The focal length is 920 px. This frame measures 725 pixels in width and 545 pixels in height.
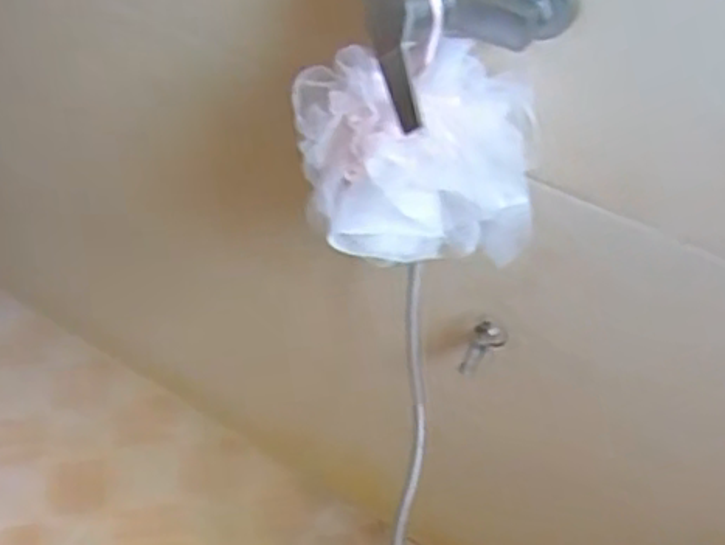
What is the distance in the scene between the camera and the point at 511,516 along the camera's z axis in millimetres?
1311

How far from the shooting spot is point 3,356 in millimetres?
1685

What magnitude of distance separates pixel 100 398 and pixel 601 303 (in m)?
1.020

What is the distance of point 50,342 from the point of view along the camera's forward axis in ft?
5.552

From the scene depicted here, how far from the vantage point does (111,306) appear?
1.672 metres

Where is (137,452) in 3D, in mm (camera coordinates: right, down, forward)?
(-379, 305, 1579)

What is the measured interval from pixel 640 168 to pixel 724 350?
0.761 feet

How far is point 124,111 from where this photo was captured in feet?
4.502

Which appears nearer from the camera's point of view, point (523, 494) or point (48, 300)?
point (523, 494)

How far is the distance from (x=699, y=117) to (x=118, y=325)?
1.173 meters

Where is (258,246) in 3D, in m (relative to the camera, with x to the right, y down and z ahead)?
(-0.165, -0.042, 1.478)

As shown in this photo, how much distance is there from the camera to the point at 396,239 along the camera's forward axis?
755 mm

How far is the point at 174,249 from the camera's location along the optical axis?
5.053 feet

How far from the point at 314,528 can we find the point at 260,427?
8.37 inches

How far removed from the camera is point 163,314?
1.639m

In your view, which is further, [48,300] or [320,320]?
[48,300]

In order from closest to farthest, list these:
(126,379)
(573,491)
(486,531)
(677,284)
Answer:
(677,284) → (573,491) → (486,531) → (126,379)

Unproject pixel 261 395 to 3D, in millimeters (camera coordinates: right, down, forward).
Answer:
(-177, 216, 1630)

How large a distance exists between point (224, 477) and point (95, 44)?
0.722 meters

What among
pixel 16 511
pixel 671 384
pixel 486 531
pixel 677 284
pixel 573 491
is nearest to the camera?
pixel 677 284

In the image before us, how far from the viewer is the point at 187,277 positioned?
5.149ft

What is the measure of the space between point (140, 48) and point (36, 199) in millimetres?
500

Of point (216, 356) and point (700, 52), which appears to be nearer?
point (700, 52)
